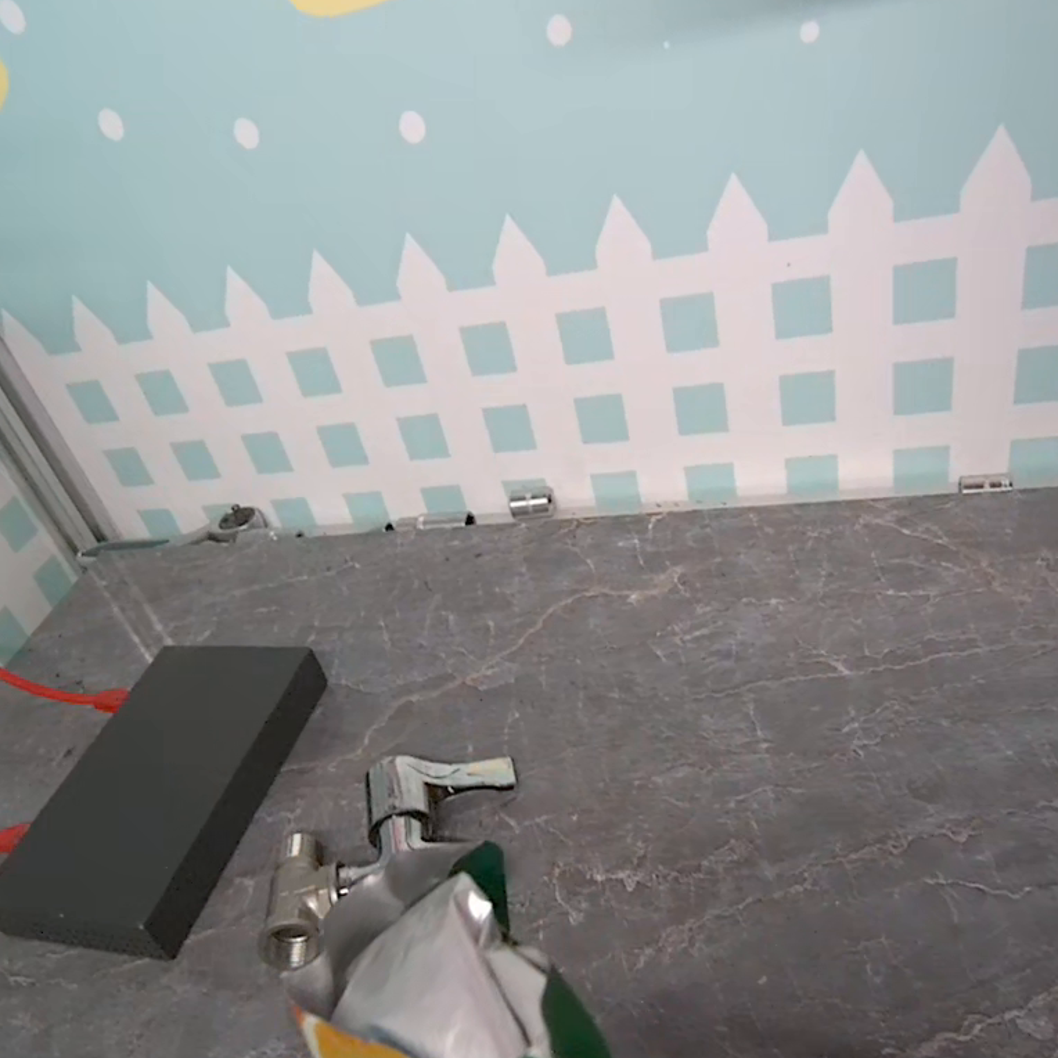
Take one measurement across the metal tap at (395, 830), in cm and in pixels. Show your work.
Actual span ≈ 11.9 cm
Endpoints: (263, 937), (488, 757)
Span in pixels = √((488 − 263)² + (937 − 757)²) = 288 px
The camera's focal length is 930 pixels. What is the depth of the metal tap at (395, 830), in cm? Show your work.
Depth = focal length × actual span ÷ span in pixels = 930 × 11.9 ÷ 288 = 38.4 cm
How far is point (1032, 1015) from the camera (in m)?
0.300
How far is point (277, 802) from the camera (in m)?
0.454
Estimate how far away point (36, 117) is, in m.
0.528
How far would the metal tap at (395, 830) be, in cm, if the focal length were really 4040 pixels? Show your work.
Depth = focal length × actual span ÷ span in pixels = 4040 × 11.9 ÷ 288 = 166.9 cm
